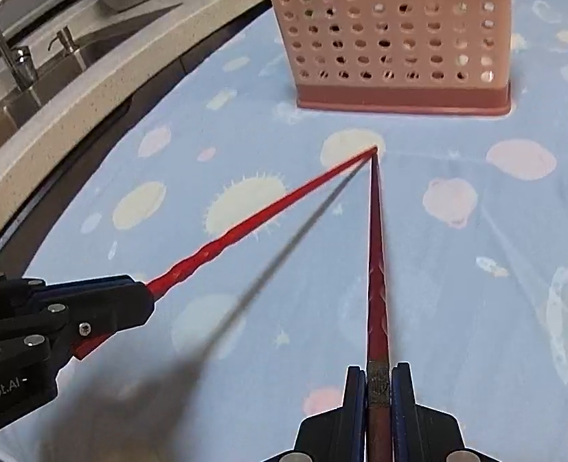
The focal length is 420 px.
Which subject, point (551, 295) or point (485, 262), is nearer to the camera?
point (551, 295)

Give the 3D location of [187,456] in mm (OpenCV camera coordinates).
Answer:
(-54, 110, 190)

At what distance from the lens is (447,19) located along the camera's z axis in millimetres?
254

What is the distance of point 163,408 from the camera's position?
21.4 cm

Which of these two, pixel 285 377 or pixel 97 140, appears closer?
pixel 285 377

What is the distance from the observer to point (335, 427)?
0.278ft

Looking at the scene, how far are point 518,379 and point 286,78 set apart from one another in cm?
35.9

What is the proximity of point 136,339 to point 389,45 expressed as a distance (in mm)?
266

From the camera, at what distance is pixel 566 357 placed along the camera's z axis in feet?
0.523

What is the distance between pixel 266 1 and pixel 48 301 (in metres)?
0.660

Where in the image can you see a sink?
(35,89)

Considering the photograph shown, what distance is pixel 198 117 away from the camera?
422 millimetres

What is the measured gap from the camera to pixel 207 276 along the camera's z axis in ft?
0.882

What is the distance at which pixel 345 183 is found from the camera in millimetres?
286

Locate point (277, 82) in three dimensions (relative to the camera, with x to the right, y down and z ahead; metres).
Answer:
(-0.011, -0.152, 0.422)

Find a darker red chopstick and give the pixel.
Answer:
(376, 260)

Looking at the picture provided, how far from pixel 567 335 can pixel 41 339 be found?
0.217m

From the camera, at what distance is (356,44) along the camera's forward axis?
0.989 ft

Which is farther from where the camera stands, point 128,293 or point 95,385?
point 95,385
